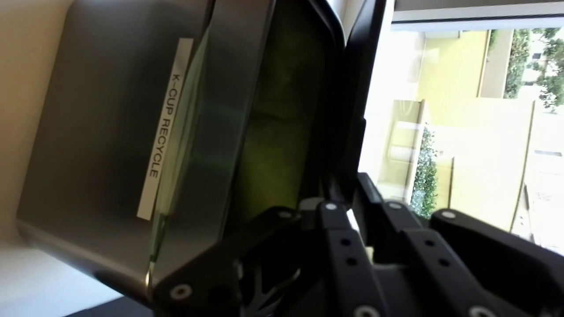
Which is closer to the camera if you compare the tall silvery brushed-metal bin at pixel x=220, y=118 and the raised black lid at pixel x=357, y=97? raised black lid
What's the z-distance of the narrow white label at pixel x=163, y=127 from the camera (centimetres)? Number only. 21.7
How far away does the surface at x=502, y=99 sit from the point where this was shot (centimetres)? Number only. 246.5
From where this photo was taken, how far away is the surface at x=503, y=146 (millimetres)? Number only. 2505
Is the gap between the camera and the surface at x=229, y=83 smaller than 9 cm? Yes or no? No.
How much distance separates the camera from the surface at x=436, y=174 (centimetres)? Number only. 272.1
